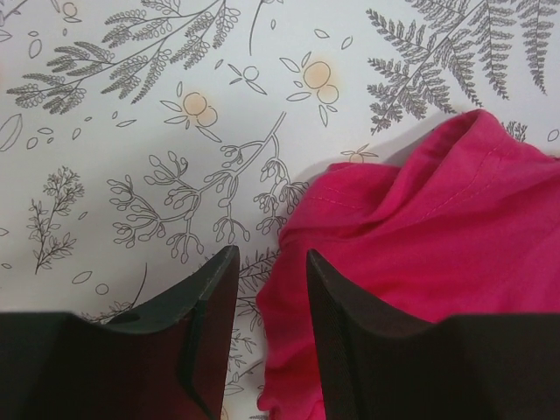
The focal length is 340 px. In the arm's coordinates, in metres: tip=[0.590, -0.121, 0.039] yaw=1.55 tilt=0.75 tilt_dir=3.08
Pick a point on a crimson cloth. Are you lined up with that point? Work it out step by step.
Crimson cloth: pixel (444, 235)
Going straight down, the gripper lands at: (269, 244)
Error right in the picture ~ 0.082 m
Error up in the picture ~ 0.006 m
Picture right, in the arm's axes = (cos(yaw), sin(yaw)) = (cos(1.55), sin(1.55)) = (0.021, 1.000)
Picture up, in the arm's axes = (-sin(yaw), cos(yaw)) = (-1.000, 0.021)
Move = error right * picture right + error up * picture up = 0.082 * (0.021, 1.000) + 0.006 * (-1.000, 0.021) = (-0.004, 0.082) m
Goal = tip + move = (0.590, -0.121) + (-0.004, 0.082) = (0.586, -0.039) m
Length of the move = sqrt((-0.004)**2 + 0.082**2) = 0.082 m
Lined up (within 0.02 m)? 0.082 >= 0.02, so no
